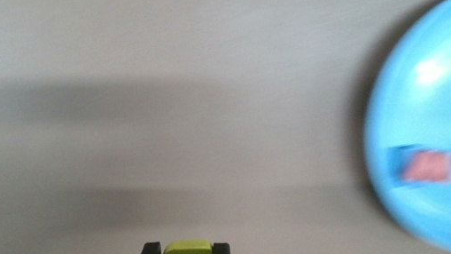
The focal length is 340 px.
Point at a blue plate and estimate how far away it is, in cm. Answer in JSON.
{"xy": [429, 113], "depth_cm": 25.4}
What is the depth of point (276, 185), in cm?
26.5
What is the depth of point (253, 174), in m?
0.264
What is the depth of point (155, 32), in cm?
24.3
